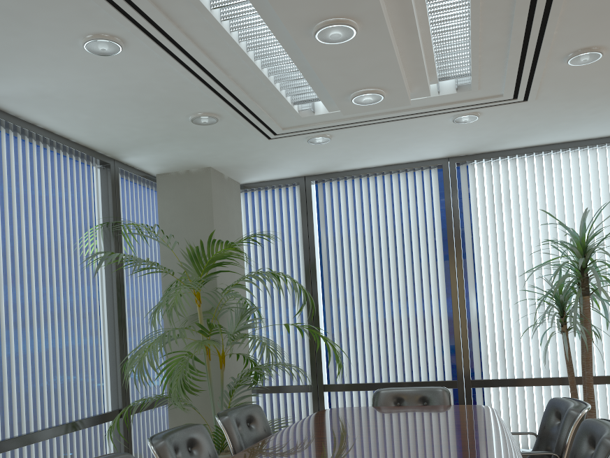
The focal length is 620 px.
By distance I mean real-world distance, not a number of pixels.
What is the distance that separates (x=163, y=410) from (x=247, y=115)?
330 cm

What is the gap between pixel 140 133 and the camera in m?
5.04

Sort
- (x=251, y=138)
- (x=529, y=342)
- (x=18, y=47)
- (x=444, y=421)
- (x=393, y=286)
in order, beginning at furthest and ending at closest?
(x=393, y=286) → (x=529, y=342) → (x=251, y=138) → (x=444, y=421) → (x=18, y=47)

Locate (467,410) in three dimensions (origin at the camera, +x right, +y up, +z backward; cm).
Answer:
(117, -130, -434)

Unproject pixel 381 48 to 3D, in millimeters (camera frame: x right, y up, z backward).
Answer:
(403, 939, -3384)

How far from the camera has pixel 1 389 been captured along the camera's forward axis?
416cm

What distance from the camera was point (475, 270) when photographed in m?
6.34

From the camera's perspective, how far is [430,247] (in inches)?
254

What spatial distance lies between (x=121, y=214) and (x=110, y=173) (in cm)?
44

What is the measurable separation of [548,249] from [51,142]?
15.2 feet

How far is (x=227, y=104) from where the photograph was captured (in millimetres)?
4515

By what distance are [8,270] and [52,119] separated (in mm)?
1149

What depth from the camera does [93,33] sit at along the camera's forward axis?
3401 millimetres

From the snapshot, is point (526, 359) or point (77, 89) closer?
point (77, 89)

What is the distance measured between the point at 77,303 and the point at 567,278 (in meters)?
4.58

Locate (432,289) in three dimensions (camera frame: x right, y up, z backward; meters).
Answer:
(1.33, -0.63, -6.40)

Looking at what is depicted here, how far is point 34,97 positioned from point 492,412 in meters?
3.76

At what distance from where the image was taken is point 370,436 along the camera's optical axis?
139 inches

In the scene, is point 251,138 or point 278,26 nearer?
point 278,26

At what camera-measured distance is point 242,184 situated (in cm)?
699

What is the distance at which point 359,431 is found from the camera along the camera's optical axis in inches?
146

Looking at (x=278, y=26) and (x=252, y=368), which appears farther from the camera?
(x=252, y=368)

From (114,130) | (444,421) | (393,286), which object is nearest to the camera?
(444,421)
